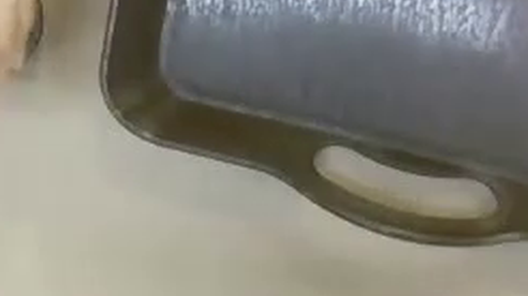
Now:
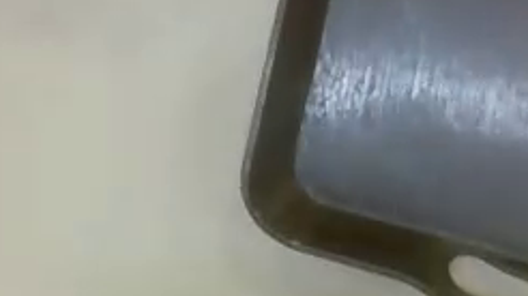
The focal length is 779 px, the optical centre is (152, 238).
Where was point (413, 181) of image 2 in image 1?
[277, 73]
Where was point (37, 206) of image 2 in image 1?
out of view
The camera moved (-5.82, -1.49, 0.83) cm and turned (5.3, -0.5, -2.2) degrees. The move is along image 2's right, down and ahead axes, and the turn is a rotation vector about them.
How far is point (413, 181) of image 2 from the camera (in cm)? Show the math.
In image 1: (277, 73)
Lens distortion: too large to triangulate
Depth by eye ≈ 34.7 cm
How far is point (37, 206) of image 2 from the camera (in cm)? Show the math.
In image 1: out of view, so can't triangulate
Depth by eye ≈ 40.4 cm
